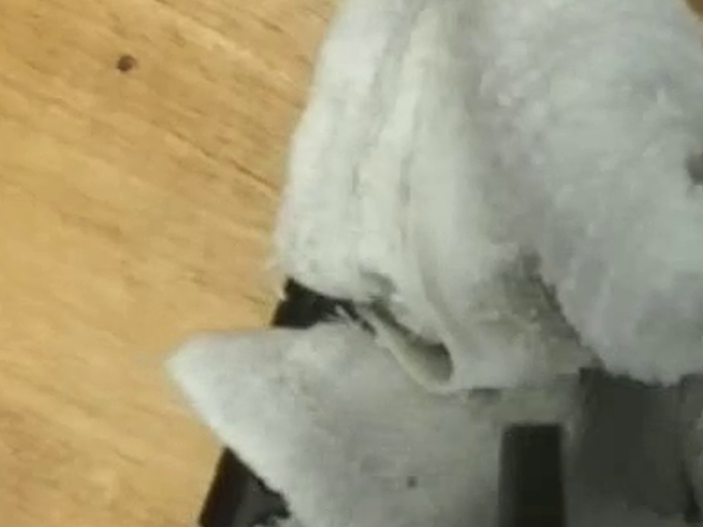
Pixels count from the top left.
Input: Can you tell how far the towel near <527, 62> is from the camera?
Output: Approximately 16.6 cm.
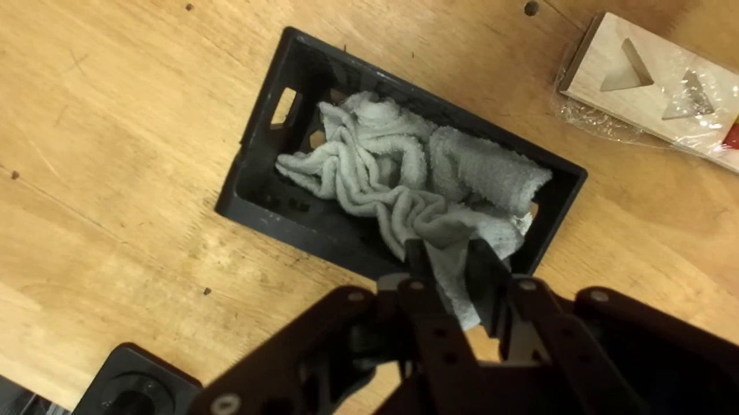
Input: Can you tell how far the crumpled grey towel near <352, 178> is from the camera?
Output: Approximately 22.2 cm.
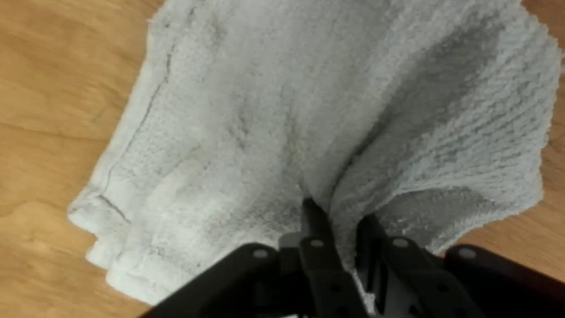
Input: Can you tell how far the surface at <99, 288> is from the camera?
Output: Approximately 21.3 cm.
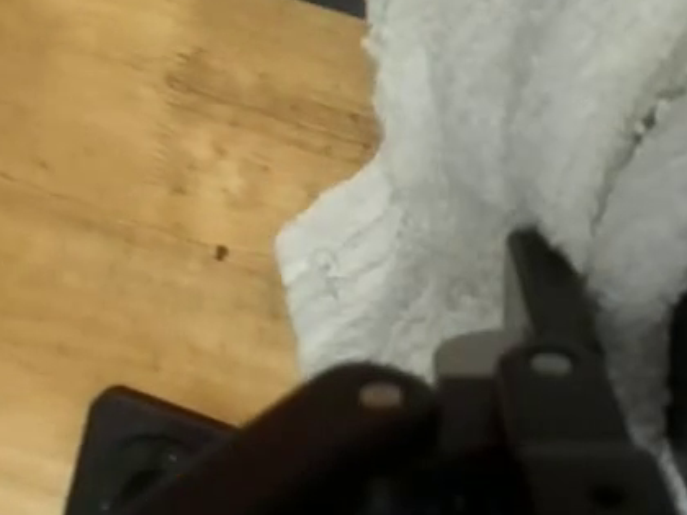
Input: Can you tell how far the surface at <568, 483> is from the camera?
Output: Approximately 10.0 cm.
